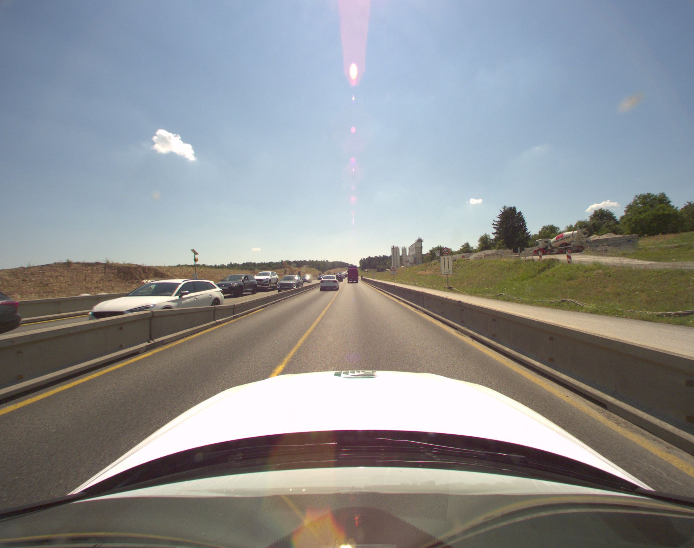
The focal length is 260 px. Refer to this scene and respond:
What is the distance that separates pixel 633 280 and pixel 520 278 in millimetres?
8878

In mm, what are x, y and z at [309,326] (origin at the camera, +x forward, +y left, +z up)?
(7694, 1271, -1591)

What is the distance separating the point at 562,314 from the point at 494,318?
633cm

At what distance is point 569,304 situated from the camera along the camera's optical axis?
1197 centimetres

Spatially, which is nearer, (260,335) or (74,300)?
(260,335)

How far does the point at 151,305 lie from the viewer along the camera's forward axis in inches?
296

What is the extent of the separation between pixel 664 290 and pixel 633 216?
89040 millimetres

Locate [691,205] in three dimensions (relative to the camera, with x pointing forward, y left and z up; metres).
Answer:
(65.60, -85.82, 16.74)

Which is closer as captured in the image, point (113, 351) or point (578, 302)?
point (113, 351)

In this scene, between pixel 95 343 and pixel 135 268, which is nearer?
pixel 95 343

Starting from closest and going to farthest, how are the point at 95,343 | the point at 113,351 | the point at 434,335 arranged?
the point at 95,343, the point at 113,351, the point at 434,335

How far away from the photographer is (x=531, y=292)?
17579mm

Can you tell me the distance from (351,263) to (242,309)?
64838 millimetres

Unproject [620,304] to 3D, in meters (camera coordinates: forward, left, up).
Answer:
(11.48, -11.88, -1.38)

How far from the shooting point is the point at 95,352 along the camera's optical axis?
4.44 meters

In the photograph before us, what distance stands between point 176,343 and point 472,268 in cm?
3516

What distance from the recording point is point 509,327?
15.5 feet

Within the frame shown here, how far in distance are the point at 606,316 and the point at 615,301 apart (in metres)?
4.56

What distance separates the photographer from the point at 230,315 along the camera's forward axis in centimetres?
906

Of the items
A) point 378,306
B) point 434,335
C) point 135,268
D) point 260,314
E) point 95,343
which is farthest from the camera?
point 135,268

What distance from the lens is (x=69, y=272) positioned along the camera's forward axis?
45.7 metres

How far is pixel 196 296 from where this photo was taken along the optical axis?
905 centimetres

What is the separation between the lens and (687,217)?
213 ft
